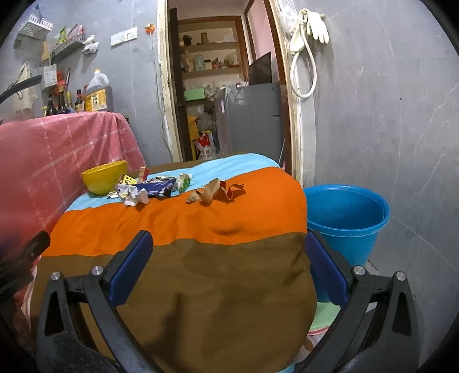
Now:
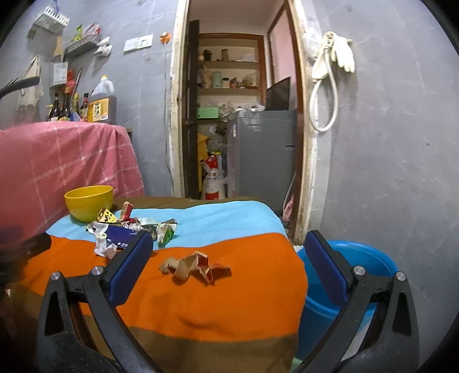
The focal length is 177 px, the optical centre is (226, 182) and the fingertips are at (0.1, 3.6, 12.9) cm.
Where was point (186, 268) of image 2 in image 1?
[210, 193]
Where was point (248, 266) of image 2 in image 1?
[257, 187]
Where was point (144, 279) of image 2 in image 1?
[175, 209]
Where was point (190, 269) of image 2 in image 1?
[213, 192]
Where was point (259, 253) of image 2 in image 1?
[264, 178]
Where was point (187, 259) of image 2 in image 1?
[210, 183]
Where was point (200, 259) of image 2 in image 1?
[220, 181]
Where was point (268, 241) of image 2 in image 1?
[269, 171]
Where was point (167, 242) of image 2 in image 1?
[186, 188]
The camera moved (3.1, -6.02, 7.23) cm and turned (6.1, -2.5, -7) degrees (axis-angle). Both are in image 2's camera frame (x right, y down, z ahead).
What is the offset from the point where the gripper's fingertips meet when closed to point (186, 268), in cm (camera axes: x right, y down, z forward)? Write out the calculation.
In image 1: (210, 193)
Lens distortion: too large to triangulate
Depth by eye ~ 18.1 cm
Right of the camera ~ -4.6 cm
Down from the camera ~ 9.9 cm
From the fingertips = (right, down, depth) - fingertips = (-4.6, 9.9, 18.1) - (0.1, 3.6, 12.9) = (-4.7, 6.3, 5.2) cm
Is that point where the fingertips would close? no
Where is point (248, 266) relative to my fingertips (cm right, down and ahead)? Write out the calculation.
In image 1: (257, 187)
Lens distortion: too large to triangulate
Depth by eye ~ 19.6 cm
Right of the camera ~ 2.7 cm
Down from the camera ~ 10.3 cm
From the fingertips = (right, down, depth) - fingertips = (2.7, 10.3, 19.6) - (0.1, 3.6, 12.9) = (2.6, 6.7, 6.7) cm
Is that point where the fingertips would close? no
